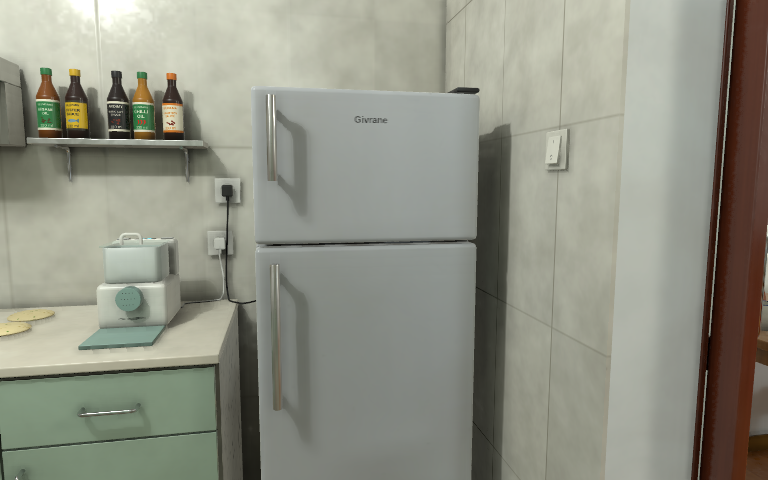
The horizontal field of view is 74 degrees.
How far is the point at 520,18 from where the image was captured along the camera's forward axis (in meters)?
1.278

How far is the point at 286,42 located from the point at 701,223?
4.508 ft

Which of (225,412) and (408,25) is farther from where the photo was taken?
(408,25)

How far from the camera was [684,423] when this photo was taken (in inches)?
40.17

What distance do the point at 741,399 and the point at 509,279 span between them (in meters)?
0.568

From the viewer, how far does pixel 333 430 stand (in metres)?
1.261

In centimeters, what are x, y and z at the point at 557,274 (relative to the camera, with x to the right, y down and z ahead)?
(38.8, 7.7, 113.2)

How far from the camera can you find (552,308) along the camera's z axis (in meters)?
1.156

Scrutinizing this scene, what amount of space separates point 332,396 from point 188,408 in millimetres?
347

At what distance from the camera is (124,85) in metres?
1.649

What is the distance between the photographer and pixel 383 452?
4.249ft

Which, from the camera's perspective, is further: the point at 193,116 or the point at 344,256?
the point at 193,116

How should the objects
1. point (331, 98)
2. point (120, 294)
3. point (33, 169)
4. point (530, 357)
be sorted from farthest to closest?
point (33, 169) > point (120, 294) > point (530, 357) > point (331, 98)

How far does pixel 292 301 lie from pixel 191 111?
0.872 m

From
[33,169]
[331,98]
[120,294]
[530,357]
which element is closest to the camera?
[331,98]

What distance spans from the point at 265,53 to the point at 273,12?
0.139 meters

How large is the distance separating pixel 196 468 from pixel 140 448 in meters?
0.141

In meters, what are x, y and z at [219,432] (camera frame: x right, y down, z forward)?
(-0.411, 0.481, 1.265)

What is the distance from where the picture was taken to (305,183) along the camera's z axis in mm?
1181

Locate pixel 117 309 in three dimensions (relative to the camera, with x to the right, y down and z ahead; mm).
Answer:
(-728, 190, 1382)

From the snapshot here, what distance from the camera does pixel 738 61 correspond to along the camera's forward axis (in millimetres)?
937

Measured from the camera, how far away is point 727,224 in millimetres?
967

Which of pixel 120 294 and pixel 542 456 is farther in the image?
pixel 120 294
